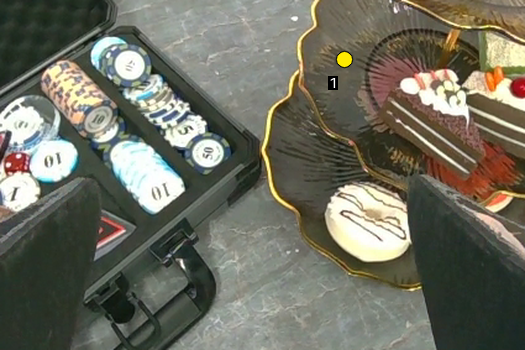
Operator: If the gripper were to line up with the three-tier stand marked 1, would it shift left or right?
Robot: Pretty sure it's right.
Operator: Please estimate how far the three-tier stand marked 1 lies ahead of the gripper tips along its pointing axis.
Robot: The three-tier stand marked 1 is 0.191 metres ahead.
